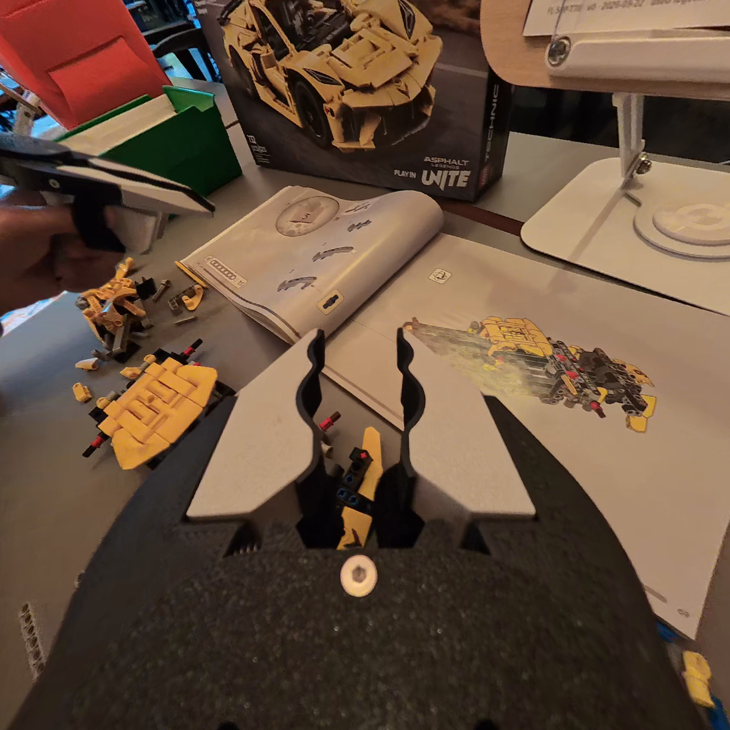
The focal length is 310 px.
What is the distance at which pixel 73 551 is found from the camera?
0.212 meters

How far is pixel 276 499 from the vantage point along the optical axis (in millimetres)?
65

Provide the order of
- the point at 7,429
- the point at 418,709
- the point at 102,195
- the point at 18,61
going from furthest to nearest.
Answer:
the point at 18,61 > the point at 7,429 > the point at 102,195 > the point at 418,709

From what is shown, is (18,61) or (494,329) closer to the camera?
(494,329)

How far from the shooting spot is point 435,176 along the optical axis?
1.094 ft

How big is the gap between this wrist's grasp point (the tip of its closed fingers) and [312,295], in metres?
0.115

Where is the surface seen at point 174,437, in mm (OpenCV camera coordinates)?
(-105, 40, 169)

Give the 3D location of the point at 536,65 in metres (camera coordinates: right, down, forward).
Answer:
(0.108, -0.189, 0.193)

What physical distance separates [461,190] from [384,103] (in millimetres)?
116

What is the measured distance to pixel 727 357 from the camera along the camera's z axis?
19.0 cm

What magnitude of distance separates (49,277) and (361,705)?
0.391 meters

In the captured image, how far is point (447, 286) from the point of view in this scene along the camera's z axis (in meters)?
0.269

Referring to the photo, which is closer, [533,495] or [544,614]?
[544,614]

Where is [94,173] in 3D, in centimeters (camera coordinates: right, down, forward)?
(-21.1, -15.0, 23.9)

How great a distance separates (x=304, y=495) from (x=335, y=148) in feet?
1.445

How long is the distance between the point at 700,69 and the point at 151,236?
0.359 metres

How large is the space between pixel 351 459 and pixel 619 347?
19.6cm

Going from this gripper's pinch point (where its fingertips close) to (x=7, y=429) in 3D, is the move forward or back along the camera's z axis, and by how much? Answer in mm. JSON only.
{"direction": "forward", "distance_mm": 141}

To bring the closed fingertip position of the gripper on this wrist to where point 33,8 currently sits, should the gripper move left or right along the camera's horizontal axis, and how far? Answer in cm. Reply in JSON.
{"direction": "left", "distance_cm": 66.1}

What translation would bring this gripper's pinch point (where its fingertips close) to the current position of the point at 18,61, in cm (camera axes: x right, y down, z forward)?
(-72.0, -61.6, 48.5)

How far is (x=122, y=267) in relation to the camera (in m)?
0.404

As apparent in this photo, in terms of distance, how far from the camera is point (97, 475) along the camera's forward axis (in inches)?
9.57

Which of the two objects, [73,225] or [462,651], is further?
[73,225]

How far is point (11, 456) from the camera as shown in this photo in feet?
0.898

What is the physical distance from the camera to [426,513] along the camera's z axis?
71 mm

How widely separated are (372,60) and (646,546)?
1.388ft

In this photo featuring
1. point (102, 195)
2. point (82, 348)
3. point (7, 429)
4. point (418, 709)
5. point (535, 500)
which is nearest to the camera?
point (418, 709)
